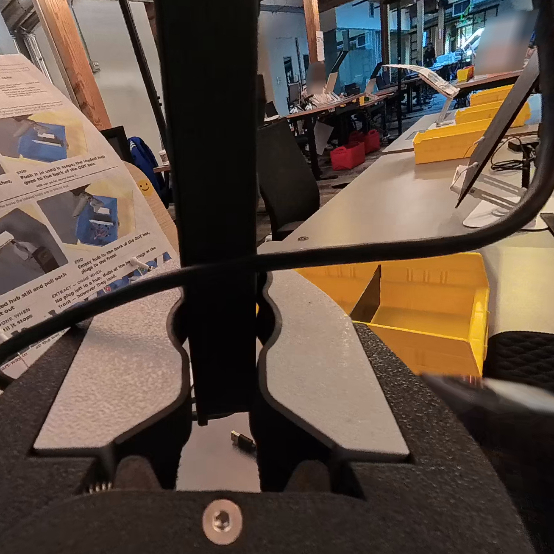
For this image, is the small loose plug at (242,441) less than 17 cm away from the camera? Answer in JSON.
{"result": false}
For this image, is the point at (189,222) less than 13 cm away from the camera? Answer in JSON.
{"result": true}
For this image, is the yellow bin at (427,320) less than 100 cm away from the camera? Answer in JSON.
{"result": true}
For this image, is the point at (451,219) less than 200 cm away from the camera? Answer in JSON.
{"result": true}
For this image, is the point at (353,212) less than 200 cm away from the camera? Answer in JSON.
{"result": true}
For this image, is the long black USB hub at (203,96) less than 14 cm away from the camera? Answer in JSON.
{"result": true}
